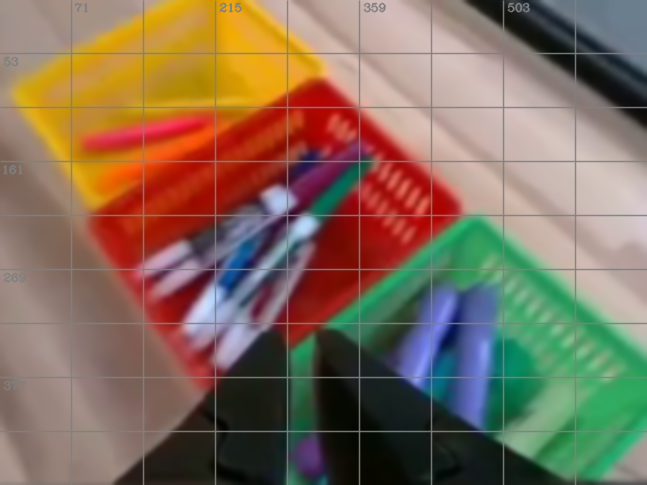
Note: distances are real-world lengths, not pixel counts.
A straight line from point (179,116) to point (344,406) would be three hundred thirty-seven millimetres long.
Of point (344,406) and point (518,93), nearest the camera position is point (344,406).
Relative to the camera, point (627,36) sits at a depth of one thousand six hundred eighty-seven millimetres.
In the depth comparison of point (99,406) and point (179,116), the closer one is point (99,406).
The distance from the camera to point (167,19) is three hundred seventy-five millimetres.
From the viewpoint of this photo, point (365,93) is four hundred fifteen millimetres away.
